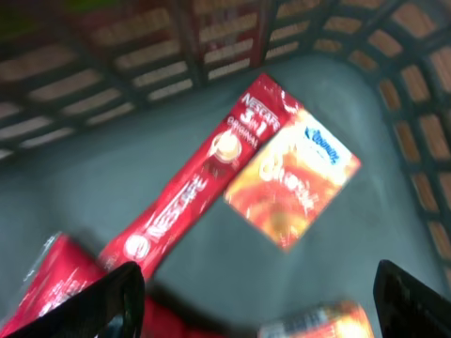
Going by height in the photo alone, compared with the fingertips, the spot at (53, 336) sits lower.
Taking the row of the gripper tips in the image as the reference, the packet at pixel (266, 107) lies above it.
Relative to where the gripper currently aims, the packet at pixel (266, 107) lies 0 cm to the right and 2 cm up.
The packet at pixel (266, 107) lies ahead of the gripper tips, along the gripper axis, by 13 cm.
